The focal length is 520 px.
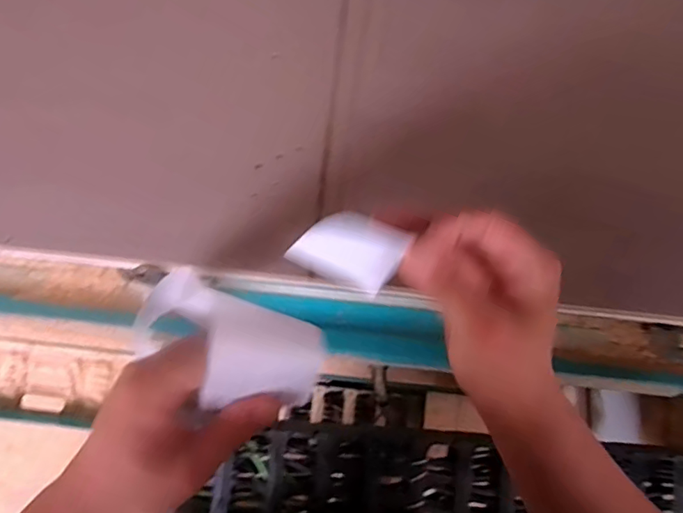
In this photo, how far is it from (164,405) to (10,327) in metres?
1.500

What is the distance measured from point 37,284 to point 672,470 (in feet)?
3.252

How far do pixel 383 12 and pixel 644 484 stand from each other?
0.807 m

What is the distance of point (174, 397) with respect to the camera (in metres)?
0.282

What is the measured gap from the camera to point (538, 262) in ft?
0.862

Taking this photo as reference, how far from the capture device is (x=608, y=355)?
70.5cm

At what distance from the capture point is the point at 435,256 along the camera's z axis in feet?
0.858

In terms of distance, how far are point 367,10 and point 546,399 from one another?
48.1 centimetres

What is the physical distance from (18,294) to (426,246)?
2.388 feet

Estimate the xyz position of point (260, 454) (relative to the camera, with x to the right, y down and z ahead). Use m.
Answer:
(-0.114, 0.279, 0.741)

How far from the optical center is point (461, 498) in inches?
29.61

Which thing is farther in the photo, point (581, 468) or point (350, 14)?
point (350, 14)

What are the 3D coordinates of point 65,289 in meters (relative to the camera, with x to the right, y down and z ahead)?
(-0.395, 0.047, 0.756)

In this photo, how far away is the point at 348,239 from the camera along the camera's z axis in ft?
0.861

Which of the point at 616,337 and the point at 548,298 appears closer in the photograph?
the point at 548,298

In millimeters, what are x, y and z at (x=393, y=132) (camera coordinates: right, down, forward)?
(62, -146, 612)

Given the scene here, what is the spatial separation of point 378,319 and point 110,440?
46.1 cm

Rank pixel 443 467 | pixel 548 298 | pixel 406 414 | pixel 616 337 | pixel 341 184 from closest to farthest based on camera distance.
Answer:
pixel 548 298 < pixel 341 184 < pixel 616 337 < pixel 443 467 < pixel 406 414

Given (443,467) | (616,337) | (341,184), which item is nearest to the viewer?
(341,184)

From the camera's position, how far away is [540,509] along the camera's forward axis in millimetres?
311

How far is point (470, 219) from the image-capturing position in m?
0.269

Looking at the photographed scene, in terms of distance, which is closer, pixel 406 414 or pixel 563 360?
pixel 563 360

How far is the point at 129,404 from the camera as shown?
281 millimetres
